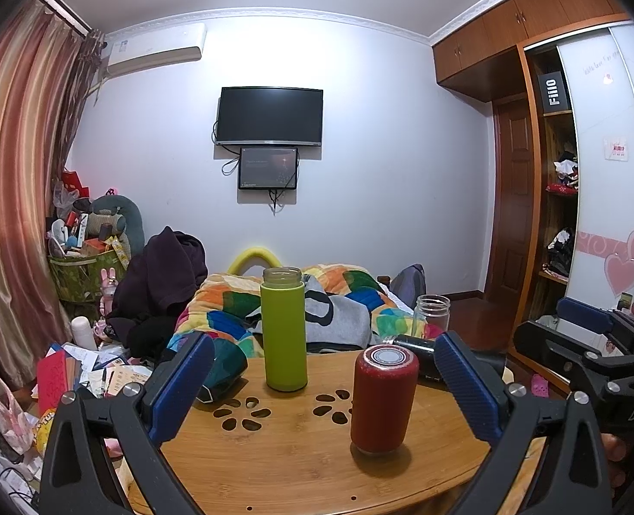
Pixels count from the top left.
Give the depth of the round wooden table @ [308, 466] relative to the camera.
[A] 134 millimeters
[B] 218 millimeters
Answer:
[B]
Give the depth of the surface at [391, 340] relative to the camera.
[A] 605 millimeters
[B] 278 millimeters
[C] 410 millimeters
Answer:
[C]
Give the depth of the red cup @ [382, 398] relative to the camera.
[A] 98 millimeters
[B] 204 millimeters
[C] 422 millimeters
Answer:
[B]
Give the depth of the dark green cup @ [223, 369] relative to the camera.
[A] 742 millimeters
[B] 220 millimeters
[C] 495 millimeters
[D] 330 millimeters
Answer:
[D]
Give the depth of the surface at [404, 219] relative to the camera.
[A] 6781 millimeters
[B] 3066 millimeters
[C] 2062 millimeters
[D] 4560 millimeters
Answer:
[C]
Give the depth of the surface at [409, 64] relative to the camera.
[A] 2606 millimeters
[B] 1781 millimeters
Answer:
[B]
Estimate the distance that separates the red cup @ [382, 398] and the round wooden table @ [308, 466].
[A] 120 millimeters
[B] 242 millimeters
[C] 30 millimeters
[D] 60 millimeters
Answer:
[A]
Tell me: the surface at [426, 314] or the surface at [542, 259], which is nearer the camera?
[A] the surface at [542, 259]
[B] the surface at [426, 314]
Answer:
[B]
